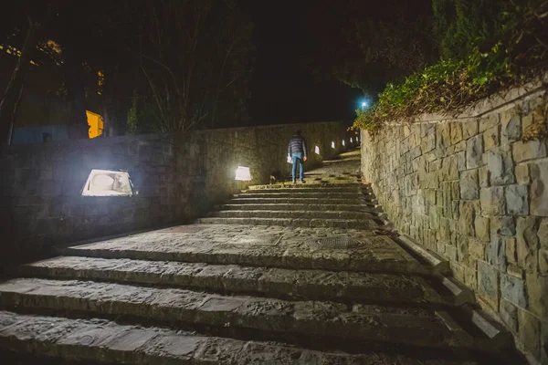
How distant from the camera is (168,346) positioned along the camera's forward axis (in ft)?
6.69

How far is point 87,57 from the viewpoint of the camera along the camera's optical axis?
808cm

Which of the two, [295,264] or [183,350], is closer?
[183,350]

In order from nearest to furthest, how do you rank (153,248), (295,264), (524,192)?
(524,192) → (295,264) → (153,248)

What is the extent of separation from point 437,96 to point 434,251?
1940 mm

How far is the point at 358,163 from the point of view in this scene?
42.5ft

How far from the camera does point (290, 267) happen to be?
3098 mm

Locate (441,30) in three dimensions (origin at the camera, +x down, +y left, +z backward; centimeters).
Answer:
(-233, -257, -361)

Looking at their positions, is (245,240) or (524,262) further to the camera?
(245,240)

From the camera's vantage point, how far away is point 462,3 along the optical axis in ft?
8.57

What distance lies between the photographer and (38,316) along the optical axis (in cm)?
258

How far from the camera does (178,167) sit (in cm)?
622

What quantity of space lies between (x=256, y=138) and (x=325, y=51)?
16.1 ft

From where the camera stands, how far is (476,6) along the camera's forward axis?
232 cm

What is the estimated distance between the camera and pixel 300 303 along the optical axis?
7.99 ft

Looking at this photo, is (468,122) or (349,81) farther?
(349,81)

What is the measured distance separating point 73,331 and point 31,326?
0.52 m

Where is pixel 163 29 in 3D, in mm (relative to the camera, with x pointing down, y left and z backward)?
(-5574, 4010, -8594)

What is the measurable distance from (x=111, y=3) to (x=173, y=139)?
5.32 m

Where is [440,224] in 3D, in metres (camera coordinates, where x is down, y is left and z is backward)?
(0.52, -2.04, -2.89)

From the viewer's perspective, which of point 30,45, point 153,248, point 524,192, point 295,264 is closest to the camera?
point 524,192

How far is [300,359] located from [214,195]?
231 inches

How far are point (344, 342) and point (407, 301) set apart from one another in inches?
33.6
